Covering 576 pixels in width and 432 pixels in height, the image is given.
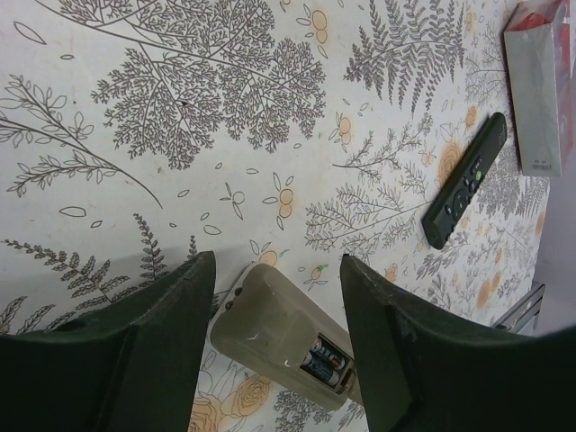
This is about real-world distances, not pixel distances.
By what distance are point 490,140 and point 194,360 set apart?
13.33 inches

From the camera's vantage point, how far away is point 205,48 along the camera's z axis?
149 millimetres

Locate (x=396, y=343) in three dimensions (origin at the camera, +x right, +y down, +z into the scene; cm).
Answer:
(2.6, 2.8, 7.8)

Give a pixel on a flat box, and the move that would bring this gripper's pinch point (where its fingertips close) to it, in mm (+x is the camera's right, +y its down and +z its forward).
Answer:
[537, 90], offset (262, -149, 204)

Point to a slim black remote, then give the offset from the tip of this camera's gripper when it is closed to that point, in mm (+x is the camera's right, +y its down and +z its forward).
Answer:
[464,180], offset (164, -52, 162)

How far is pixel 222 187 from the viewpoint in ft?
0.551

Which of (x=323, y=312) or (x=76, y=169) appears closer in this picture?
(x=76, y=169)

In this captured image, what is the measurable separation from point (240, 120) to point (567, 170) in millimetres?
642

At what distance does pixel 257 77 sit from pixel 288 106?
0.077 ft

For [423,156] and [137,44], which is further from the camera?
[423,156]

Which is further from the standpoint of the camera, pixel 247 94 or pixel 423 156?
pixel 423 156

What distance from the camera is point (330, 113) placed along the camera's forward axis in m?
0.206

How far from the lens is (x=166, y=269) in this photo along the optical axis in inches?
6.18

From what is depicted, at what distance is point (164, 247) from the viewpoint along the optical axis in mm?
154

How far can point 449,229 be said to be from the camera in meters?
0.309

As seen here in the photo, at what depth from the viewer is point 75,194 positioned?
0.419ft

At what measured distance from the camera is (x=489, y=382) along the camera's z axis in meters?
0.049

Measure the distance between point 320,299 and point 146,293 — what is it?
15.2 centimetres

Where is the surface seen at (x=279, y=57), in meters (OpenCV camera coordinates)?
(-0.001, -0.081, 0.175)
